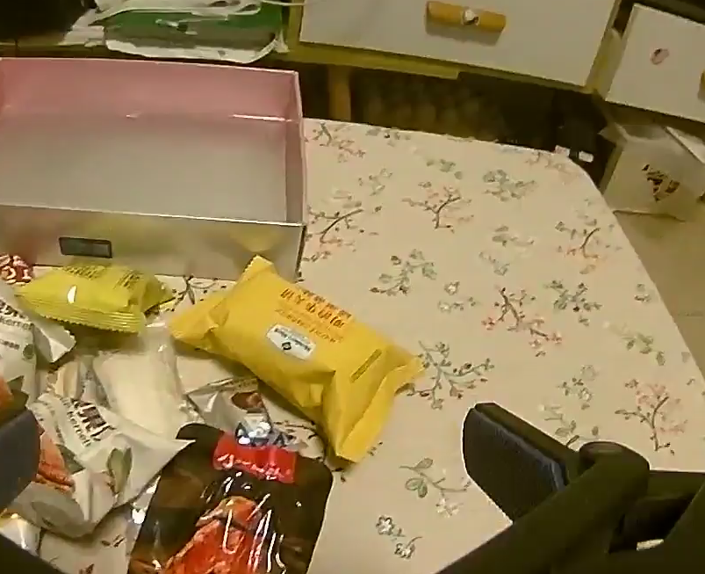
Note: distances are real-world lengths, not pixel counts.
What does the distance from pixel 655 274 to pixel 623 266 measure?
617 mm

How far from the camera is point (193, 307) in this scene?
1.062 feet

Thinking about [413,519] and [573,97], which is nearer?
[413,519]

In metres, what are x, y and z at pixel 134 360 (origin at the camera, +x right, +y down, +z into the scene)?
(-0.103, 0.036, 0.298)

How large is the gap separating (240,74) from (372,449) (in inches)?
12.45

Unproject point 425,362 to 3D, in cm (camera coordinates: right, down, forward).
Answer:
(4.1, 4.2, 36.1)

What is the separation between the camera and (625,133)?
0.995m

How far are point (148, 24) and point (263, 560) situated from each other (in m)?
0.738

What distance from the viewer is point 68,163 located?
0.429 meters

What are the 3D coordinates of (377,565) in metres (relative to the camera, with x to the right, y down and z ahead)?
(0.014, 0.121, 0.269)

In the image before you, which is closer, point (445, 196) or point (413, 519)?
point (413, 519)

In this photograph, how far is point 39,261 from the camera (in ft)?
1.157

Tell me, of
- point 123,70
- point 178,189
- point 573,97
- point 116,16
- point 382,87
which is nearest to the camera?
point 178,189

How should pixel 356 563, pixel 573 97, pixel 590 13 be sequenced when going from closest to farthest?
pixel 356 563, pixel 590 13, pixel 573 97

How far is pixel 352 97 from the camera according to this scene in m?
1.103

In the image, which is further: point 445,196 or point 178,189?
point 445,196

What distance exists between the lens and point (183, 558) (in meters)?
0.237

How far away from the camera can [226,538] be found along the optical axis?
9.64 inches

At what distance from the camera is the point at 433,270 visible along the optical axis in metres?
0.418

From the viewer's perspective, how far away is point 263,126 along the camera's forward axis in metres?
0.506

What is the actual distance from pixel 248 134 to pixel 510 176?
21.6 centimetres

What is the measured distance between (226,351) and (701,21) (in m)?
0.945

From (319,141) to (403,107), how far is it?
65.6 cm
